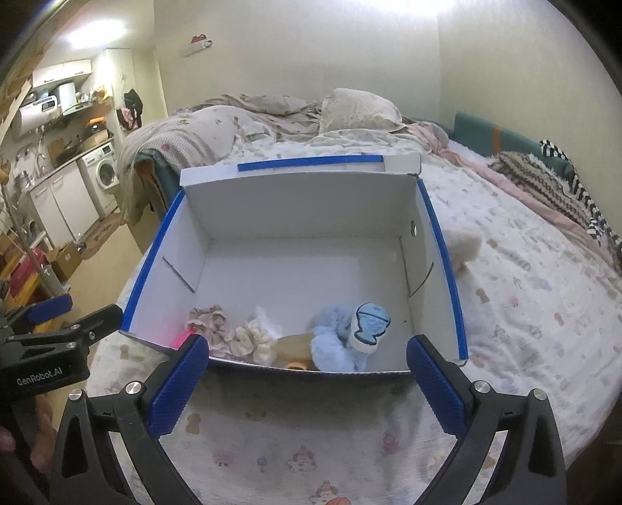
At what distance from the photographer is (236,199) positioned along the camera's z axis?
0.32 meters

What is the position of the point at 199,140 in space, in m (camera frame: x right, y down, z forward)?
(-0.356, -0.416, 0.633)

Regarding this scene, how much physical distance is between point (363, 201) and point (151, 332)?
1.064 feet

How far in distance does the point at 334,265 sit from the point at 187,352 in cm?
27.8

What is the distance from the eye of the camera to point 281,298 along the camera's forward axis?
328mm

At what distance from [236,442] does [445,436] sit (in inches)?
9.00

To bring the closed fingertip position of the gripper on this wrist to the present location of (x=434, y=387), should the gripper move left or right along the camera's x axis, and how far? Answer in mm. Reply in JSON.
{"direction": "right", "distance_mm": 47}

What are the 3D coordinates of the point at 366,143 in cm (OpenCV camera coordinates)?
(24.7, -54.2, 90.8)

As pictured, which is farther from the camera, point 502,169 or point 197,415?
point 502,169

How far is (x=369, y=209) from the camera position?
1.062 ft

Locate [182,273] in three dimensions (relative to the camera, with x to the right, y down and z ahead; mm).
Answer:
(-185, 6, 315)

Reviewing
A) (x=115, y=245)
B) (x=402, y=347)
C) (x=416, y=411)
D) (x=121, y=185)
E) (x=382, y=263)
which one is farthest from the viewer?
(x=115, y=245)

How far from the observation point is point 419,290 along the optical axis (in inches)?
10.88

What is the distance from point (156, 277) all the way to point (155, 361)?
0.12 metres

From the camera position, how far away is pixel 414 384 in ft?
0.79

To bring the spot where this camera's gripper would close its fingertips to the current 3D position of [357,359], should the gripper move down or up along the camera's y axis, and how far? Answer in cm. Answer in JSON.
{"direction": "down", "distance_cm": 5.7}

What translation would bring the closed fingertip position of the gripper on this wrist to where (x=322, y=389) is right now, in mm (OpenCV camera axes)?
(13, 101, 120)

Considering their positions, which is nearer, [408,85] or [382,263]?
[382,263]

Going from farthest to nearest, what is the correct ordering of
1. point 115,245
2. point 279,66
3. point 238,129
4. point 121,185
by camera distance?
point 115,245, point 279,66, point 238,129, point 121,185

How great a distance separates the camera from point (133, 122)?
6.788ft

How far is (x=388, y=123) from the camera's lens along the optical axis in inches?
38.01

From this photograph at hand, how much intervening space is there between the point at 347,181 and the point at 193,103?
174.7 cm

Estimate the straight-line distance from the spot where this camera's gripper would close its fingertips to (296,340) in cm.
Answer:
13.7

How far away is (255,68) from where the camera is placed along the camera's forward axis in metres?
1.19

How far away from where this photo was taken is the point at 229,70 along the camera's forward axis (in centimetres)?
117.6

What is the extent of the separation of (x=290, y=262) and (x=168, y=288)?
18.2cm

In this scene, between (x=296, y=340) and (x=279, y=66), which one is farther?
(x=279, y=66)
